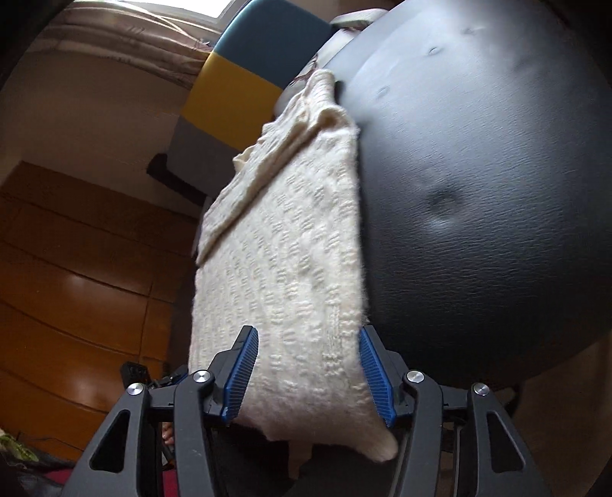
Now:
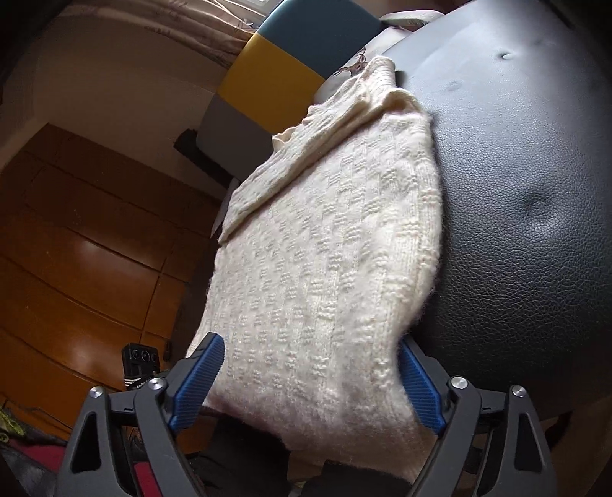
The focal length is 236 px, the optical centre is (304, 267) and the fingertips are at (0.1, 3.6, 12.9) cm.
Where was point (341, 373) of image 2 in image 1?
[294, 367]
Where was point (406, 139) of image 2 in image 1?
[332, 157]
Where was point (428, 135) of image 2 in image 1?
[352, 149]
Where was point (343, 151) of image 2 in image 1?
[288, 171]
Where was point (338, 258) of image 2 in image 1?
[283, 271]
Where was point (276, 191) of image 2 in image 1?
[238, 213]
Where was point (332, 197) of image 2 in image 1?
[279, 216]
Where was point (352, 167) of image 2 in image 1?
[293, 187]
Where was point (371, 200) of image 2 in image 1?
[306, 218]
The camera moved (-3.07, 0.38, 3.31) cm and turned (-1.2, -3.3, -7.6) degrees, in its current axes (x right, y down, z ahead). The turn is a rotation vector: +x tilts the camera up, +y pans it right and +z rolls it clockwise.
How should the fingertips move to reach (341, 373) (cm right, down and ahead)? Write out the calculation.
Match in image 1: (294, 367)
Lens distortion: too large to triangulate
Depth ≈ 11.2 cm
Right of the camera ≈ 1.9 cm
Down from the camera ≈ 5.5 cm
From the fingertips = (right, down, depth) − fingertips = (1.9, 5.5, 11.2) − (0.1, 3.6, 12.9) = (1.8, 1.9, -1.7) cm
Between the fingers? maybe
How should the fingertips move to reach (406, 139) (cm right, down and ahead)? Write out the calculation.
Match in image 1: (332, 157)
Lens distortion: too large to triangulate
Depth ≈ 14.9 cm
Right of the camera ≈ 7.8 cm
Down from the camera ≈ -9.8 cm
From the fingertips = (right, down, depth) − fingertips = (7.8, -9.8, 14.9) − (0.1, 3.6, 12.9) = (7.7, -13.4, 2.0) cm
Between the fingers? no
